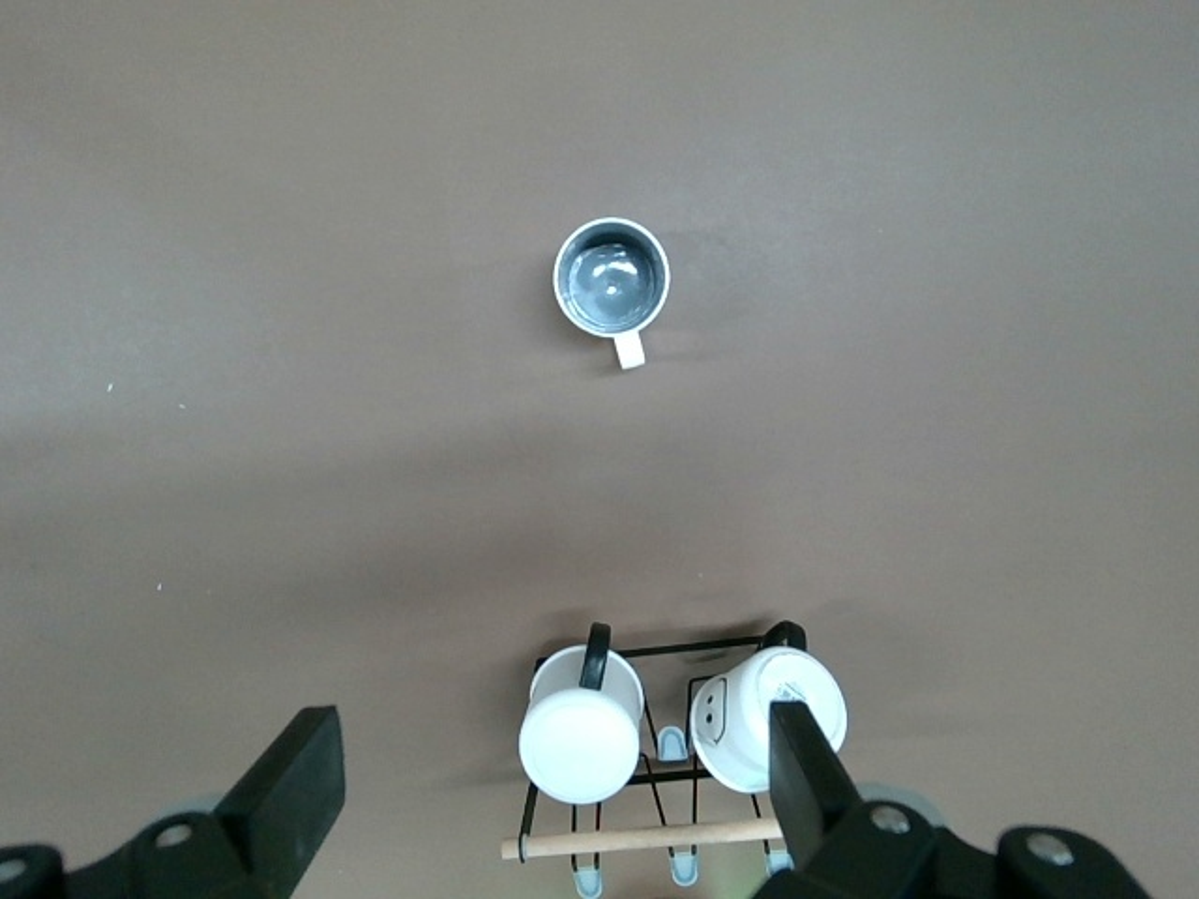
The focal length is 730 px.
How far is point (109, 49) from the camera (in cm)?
56.7
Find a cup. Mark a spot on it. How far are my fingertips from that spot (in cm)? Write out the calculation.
Where the fingertips would meet: at (556, 716), depth: about 16.4 cm
Cup: at (609, 266), depth: about 56.7 cm
Forward = object depth - fingertip depth = 56.7 - 16.4 = 40.3 cm
Right of the fingertips: about 1.5 cm
Down from the fingertips: about -20.5 cm
Straight-line distance = sqrt(forward^2 + right^2 + down^2) = sqrt(40.3^2 + 1.5^2 + (-20.5)^2) = 45.2 cm
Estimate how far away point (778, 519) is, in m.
0.63
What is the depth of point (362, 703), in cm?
66.1
